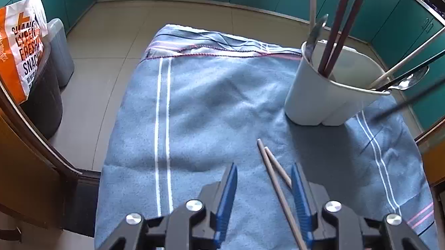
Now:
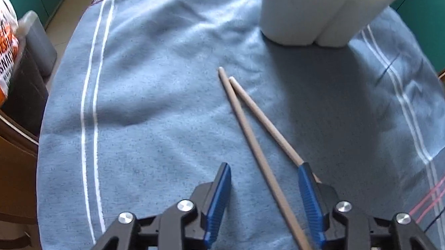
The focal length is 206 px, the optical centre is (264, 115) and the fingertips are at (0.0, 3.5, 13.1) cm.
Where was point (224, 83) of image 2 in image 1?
[261, 150]
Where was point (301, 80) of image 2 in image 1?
[310, 151]
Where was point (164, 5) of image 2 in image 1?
[217, 82]
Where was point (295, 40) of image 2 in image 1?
[308, 122]
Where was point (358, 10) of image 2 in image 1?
[352, 106]
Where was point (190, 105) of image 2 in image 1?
[239, 164]
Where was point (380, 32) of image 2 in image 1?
[370, 112]
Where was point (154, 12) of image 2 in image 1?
[210, 87]
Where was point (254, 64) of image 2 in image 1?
[280, 138]
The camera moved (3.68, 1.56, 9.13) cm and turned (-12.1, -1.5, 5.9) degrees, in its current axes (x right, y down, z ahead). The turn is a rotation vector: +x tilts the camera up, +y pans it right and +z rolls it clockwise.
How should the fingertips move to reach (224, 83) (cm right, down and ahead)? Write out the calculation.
Same point in image 1: (261, 150)
Lens distortion: small
With the camera's turn undone = (261, 150) rotated by (12.1, 1.5, -5.9) degrees = (268, 106)
Shift in x = 268 − 224 = 44 px
Pixels from centre = 268 − 264 = 4 px
Depth = (focal length × move right − pixels from centre × move ahead) / shift = (206 × 3.68 − 4 × 9.13) / 44 = (758.08 − 36.52) / 44 = 721.56 / 44 = 16.4 cm
Right of the camera = (x − centre x) × depth / focal length = (224 − 264) × 16.4 / 206 = -3.2 cm
Down from the camera = (y − centre y) × depth / focal length = (83 − 115) × 16.4 / 206 = -2.5 cm
From the fingertips = (right, down, depth) − fingertips = (-3.2, -2.5, 16.4) − (0.0, 3.5, 13.1) = (-3.2, -6.0, 3.3) cm
Would the fingertips close on that exact spot? no
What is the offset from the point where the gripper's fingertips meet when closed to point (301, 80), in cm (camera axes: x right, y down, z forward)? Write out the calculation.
Same point in image 1: (310, 151)
Lens distortion: too large to triangulate
Depth by eye ≈ 18.0 cm
Right of the camera ≈ 3.4 cm
Down from the camera ≈ -3.2 cm
From the fingertips = (right, down, depth) − fingertips = (3.4, -3.2, 18.0) − (0.0, 3.5, 13.1) = (3.4, -6.7, 4.9) cm
Would the fingertips close on that exact spot? no
